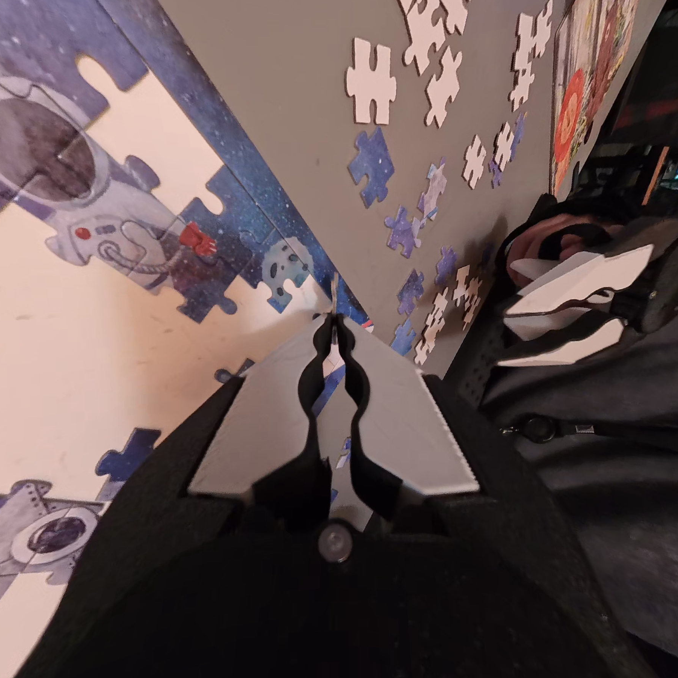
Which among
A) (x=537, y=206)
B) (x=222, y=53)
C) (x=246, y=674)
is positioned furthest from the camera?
(x=537, y=206)

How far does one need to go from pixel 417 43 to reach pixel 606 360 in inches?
14.97

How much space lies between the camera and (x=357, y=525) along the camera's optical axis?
0.316m

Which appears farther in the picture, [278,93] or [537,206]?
[537,206]

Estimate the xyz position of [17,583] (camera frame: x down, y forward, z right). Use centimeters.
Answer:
(8.8, 10.8, -11.6)

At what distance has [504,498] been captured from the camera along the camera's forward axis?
0.201 feet

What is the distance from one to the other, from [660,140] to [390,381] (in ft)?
4.173

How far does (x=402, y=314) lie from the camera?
0.820 ft

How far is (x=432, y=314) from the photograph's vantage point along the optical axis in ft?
0.944

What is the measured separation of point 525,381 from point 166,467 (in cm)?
42.9

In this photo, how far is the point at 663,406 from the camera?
1.032ft

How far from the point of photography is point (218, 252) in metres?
0.125

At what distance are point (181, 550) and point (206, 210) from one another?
0.110 m

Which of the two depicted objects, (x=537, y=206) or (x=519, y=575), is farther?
(x=537, y=206)

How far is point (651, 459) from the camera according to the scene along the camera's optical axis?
30.5cm

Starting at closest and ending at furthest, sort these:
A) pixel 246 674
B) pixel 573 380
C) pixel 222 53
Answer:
pixel 246 674 → pixel 222 53 → pixel 573 380

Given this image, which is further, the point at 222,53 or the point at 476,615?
the point at 222,53

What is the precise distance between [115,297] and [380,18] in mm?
174

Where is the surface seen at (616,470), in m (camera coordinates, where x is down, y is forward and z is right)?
(0.137, 0.311, 0.288)

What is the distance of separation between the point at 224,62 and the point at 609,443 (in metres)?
0.449

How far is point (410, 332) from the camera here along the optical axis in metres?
0.268

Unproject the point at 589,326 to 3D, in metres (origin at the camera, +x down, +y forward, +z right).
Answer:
(-0.008, 0.207, 0.171)

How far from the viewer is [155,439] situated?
0.129 meters
